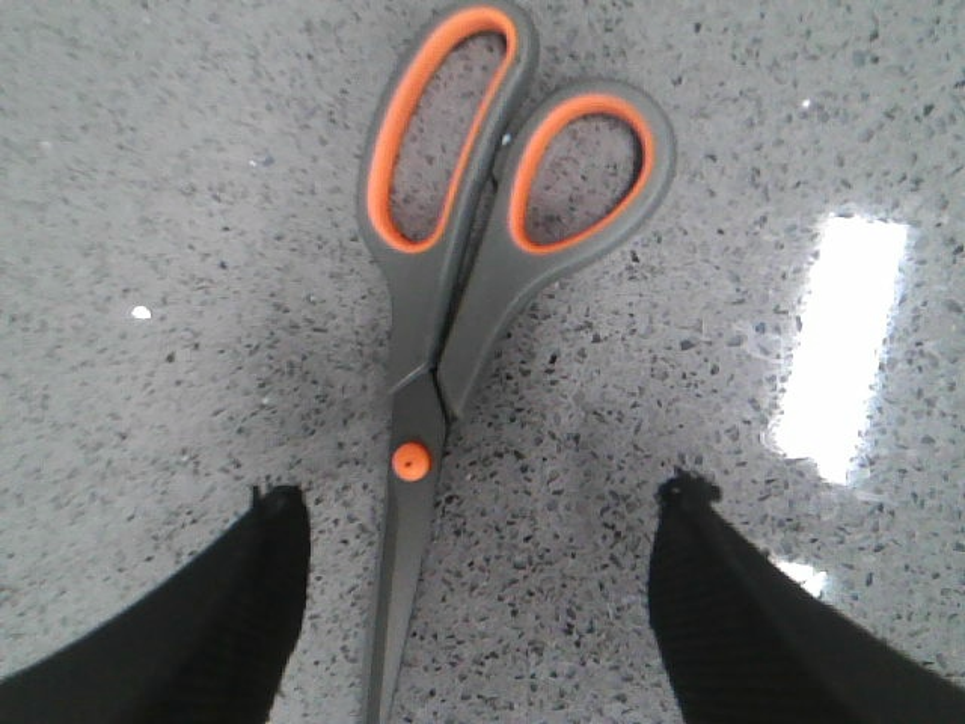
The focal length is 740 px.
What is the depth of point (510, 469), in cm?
20.0
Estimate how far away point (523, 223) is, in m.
0.20
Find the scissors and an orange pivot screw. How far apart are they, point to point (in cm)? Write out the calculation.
Scissors: at (457, 297), depth ≈ 19.7 cm
Orange pivot screw: at (410, 459), depth ≈ 19.6 cm
Gap in the image plane ≈ 4.4 cm
Depth gap = 19.7 - 19.6 = 0.1 cm
Straight-line distance = sqrt(gap in the image plane^2 + depth gap^2) = sqrt(4.4^2 + 0.1^2) = 4.4 cm
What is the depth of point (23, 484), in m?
0.23
